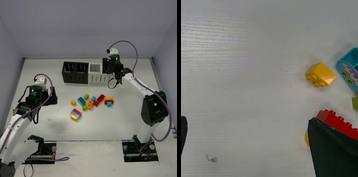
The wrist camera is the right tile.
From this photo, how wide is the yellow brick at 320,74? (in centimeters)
3.9 cm.
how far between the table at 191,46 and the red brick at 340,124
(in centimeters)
24.0 cm.
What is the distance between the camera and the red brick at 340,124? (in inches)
11.7 in.
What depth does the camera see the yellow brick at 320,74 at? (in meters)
0.294 m.
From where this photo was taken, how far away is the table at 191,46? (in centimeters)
29.7 cm.
